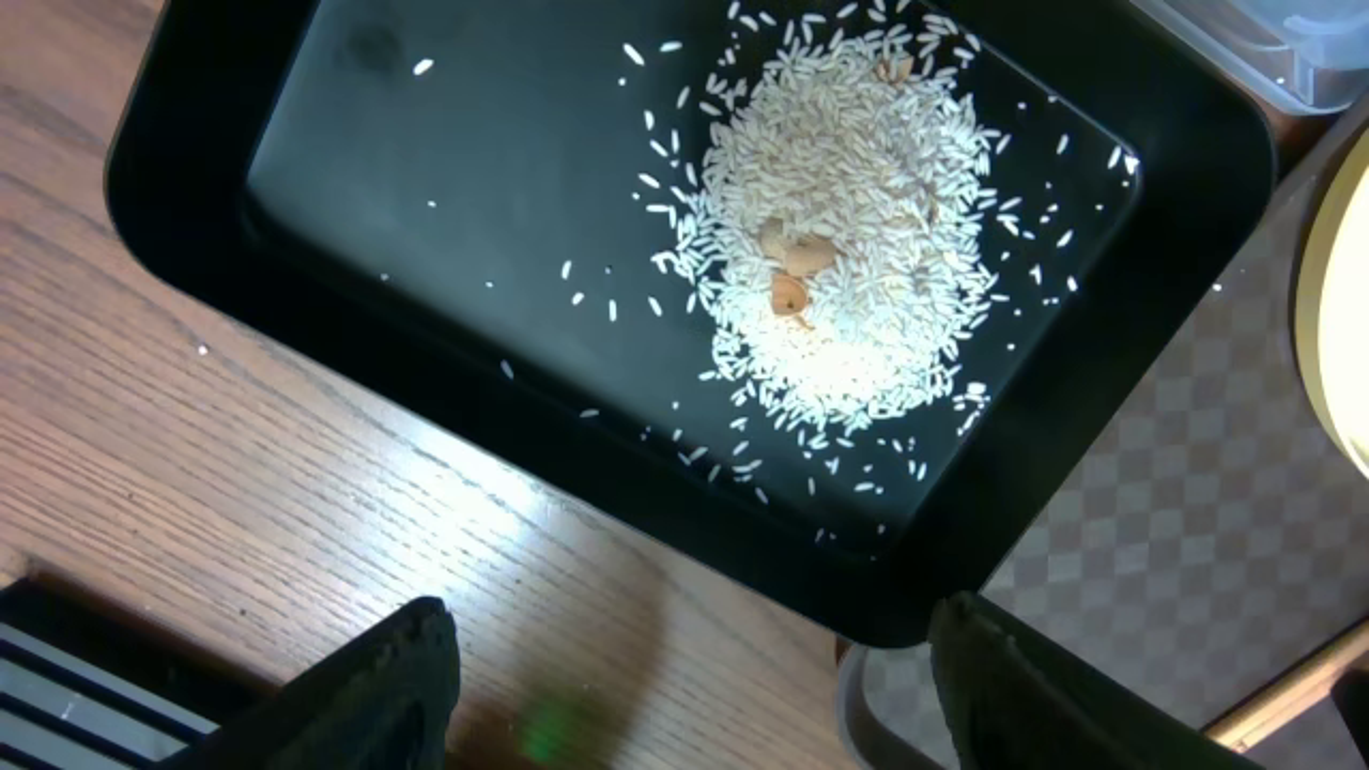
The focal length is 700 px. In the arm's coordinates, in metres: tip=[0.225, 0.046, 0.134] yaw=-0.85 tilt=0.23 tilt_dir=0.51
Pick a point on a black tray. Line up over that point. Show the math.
Black tray: at (279, 214)
Spot straight below the gripper: (667, 388)
Offset right in the picture ≈ -0.122 m
Offset up in the picture ≈ 0.055 m
Picture right, in the arm's axes = (cos(yaw), sin(yaw)) = (cos(-0.85), sin(-0.85)) = (0.660, -0.751)
Picture up, in the arm's axes = (-sin(yaw), cos(yaw)) = (0.751, 0.660)
Move = offset right * picture right + offset up * picture up = -0.122 * (0.660, -0.751) + 0.055 * (0.751, 0.660) = (-0.039, 0.128) m
Target = tip + move = (0.225, 0.046) + (-0.039, 0.128) = (0.186, 0.174) m
Distance to move = sqrt((-0.039)^2 + 0.128^2) = 0.134 m
Already lined up (within 0.02 m)? 0.134 >= 0.02, so no
